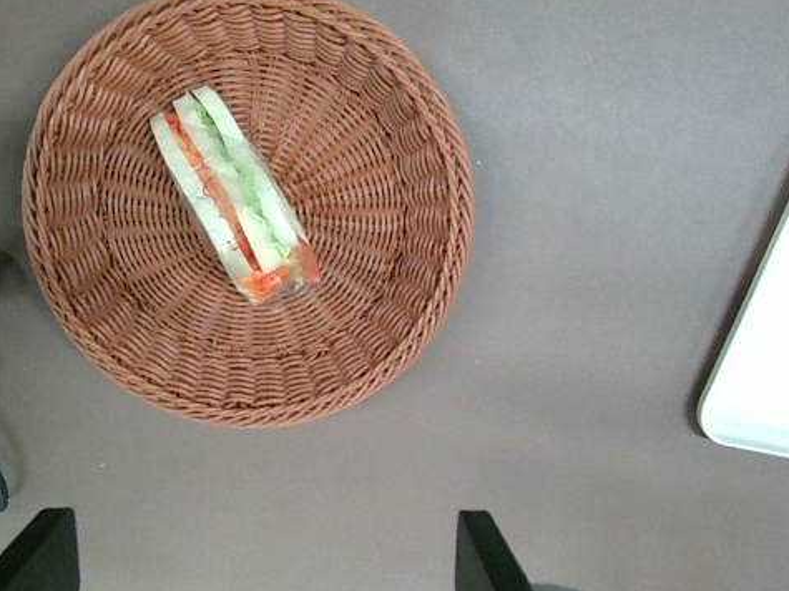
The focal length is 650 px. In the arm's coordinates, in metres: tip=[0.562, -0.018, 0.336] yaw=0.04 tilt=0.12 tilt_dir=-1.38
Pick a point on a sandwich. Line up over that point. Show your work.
Sandwich: pixel (251, 224)
Where the gripper would land: (292, 257)
Gap right in the picture ≈ -0.019 m
Gap up in the picture ≈ 0.042 m
Picture right, in the arm's axes = (cos(yaw), sin(yaw)) = (cos(0.04), sin(0.04)) = (0.999, 0.040)
Picture up, in the arm's axes = (-sin(yaw), cos(yaw)) = (-0.040, 0.999)
Move = gap right × picture right + gap up × picture up = -0.019 × (0.999, 0.040) + 0.042 × (-0.040, 0.999) = (-0.021, 0.041) m
Target = tip + move = (0.562, -0.018) + (-0.021, 0.041) = (0.541, 0.023) m
Distance to move = √((-0.021)² + 0.041²) = 0.046 m
Lined up to begin with (within 0.02 m)? 0.046 ≥ 0.02, so no
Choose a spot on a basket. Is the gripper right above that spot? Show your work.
Basket: pixel (351, 122)
Where the gripper would land: (292, 257)
Gap right in the picture ≈ 0.043 m
Gap up in the picture ≈ 0.096 m
Picture right, in the arm's axes = (cos(yaw), sin(yaw)) = (cos(0.04), sin(0.04)) = (0.999, 0.040)
Picture up, in the arm's axes = (-sin(yaw), cos(yaw)) = (-0.040, 0.999)
Move = gap right × picture right + gap up × picture up = 0.043 × (0.999, 0.040) + 0.096 × (-0.040, 0.999) = (0.039, 0.098) m
Target = tip + move = (0.562, -0.018) + (0.039, 0.098) = (0.601, 0.080) m
Distance to move = √(0.039² + 0.098²) = 0.105 m
Lined up (within 0.02 m)? 0.105 ≥ 0.02, so no
